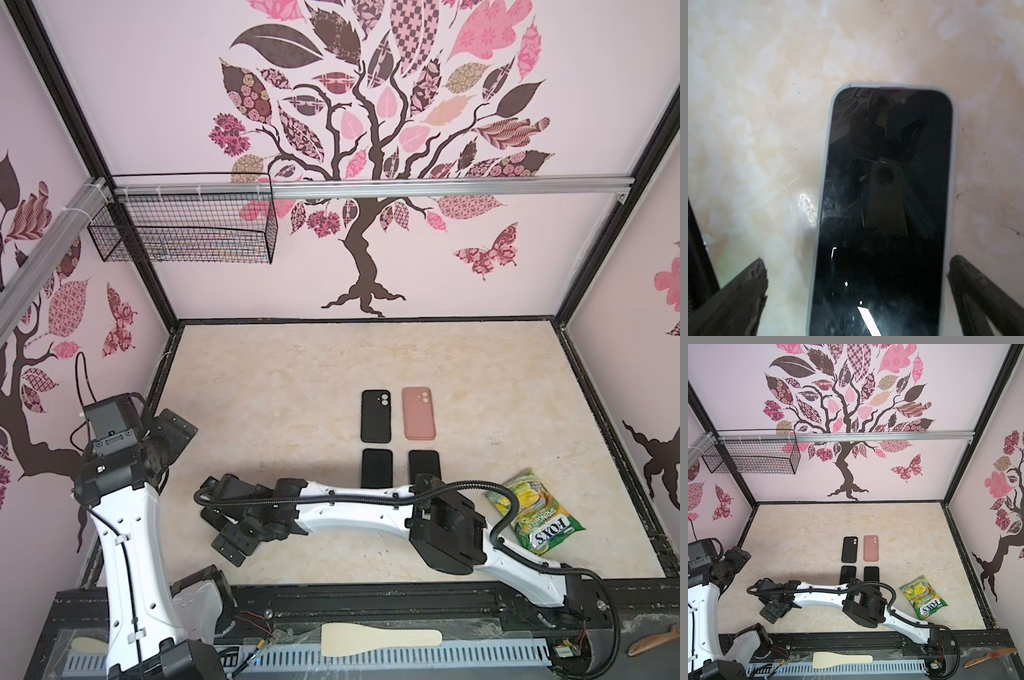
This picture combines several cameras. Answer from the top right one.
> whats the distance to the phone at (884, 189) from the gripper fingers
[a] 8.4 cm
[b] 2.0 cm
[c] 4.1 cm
[c] 4.1 cm
